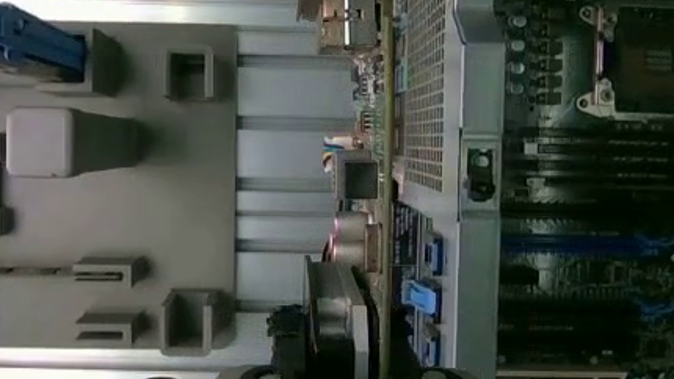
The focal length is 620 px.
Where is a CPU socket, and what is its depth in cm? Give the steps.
Location: (657, 52)
Edge pixels: (654, 3), (654, 118)
Apparent size = 118 − 3 = 115 px
True size ≈ 7.2 cm
Depth = focal length × true size / apparent size = 620 × 7.2 / 115 = 38.8 cm
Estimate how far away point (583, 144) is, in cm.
38.3
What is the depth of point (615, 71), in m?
0.382
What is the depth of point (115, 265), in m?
0.373
